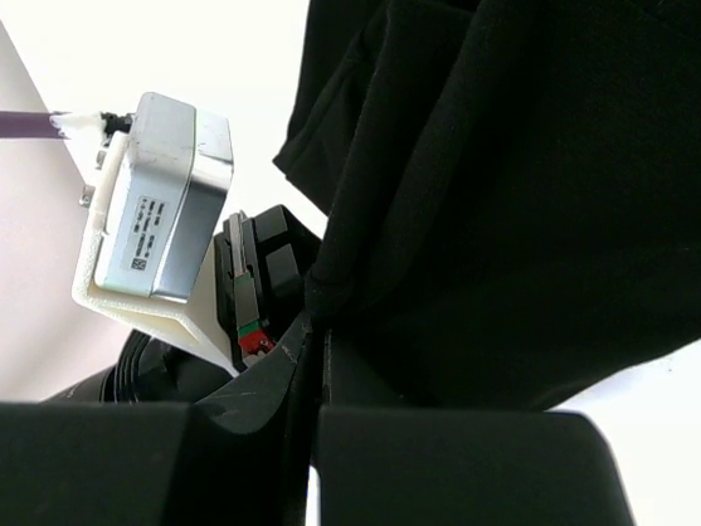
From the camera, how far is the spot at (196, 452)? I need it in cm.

3.8 cm

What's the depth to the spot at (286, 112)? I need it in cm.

26.9 cm

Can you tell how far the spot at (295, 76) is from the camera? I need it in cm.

24.8 cm

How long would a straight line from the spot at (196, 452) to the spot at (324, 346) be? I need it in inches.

2.9 in

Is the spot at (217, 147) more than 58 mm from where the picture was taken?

yes

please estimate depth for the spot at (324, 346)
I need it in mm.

112 mm

